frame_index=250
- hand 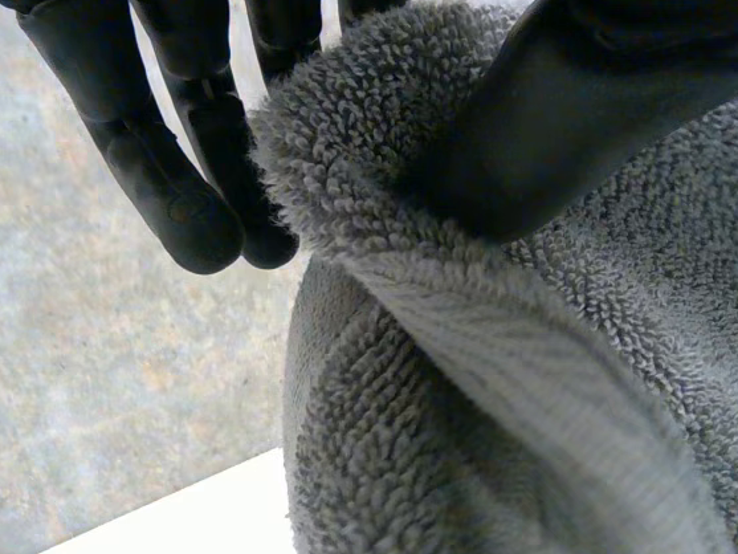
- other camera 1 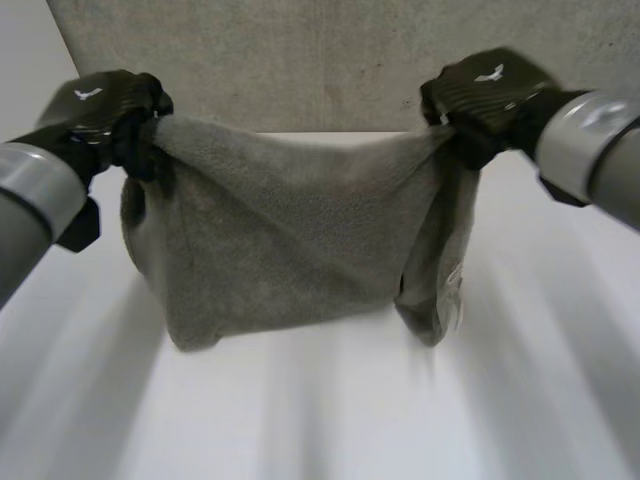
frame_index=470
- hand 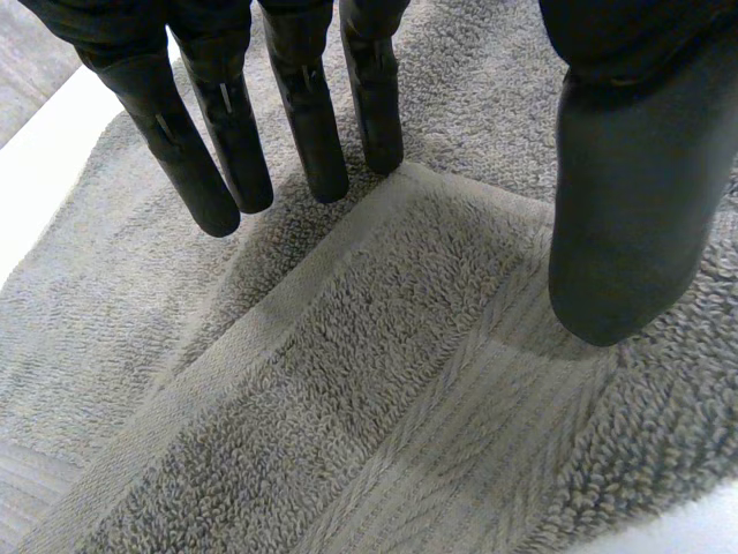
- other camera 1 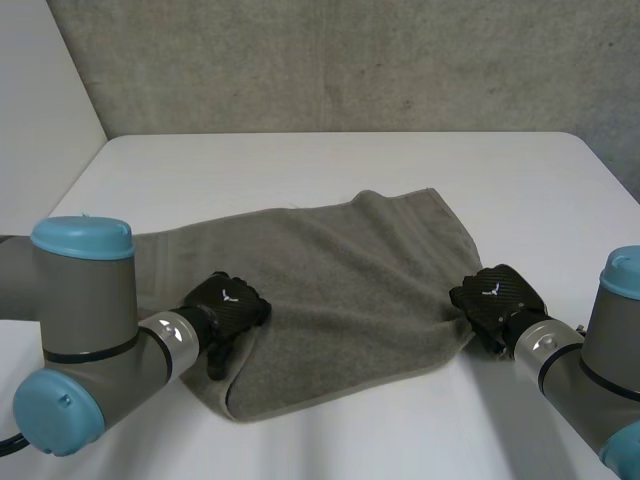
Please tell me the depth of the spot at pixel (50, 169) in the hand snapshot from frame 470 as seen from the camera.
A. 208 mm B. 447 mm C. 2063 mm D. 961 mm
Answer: B
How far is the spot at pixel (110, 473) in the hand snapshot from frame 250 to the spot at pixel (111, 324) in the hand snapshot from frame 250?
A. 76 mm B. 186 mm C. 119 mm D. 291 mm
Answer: B
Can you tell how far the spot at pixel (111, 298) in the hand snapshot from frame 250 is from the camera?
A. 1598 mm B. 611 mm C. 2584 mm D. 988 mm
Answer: B
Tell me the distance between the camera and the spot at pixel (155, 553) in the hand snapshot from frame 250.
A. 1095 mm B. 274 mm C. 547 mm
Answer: C
